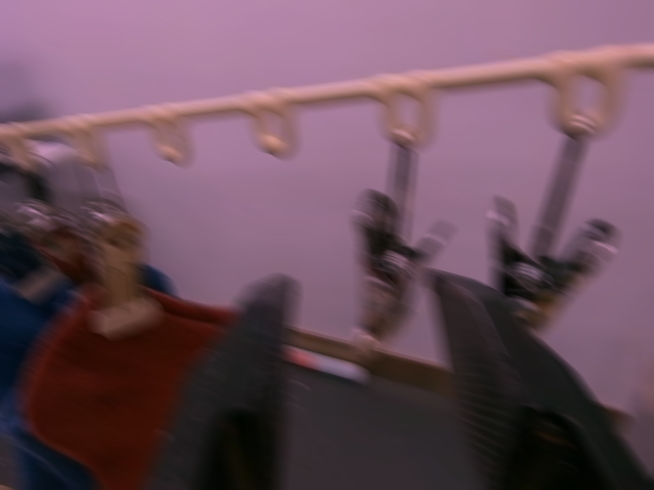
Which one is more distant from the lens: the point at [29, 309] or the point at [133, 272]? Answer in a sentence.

The point at [29, 309] is more distant.

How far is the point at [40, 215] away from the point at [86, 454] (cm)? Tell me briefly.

Roughly 10.0 cm.

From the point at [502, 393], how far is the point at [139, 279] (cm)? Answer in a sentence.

My estimate is 13.4 cm.

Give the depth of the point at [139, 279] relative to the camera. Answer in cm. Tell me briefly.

Somewhere near 15.3 cm.

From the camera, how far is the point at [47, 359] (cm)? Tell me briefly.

Estimated at 14.0 cm.

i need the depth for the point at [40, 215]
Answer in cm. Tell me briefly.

Looks like 16.2 cm.

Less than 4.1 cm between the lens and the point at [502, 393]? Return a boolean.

false

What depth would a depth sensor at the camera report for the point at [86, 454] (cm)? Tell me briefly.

Depth: 16.1 cm.

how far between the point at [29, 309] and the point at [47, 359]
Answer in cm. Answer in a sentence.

That's roughly 6.3 cm.

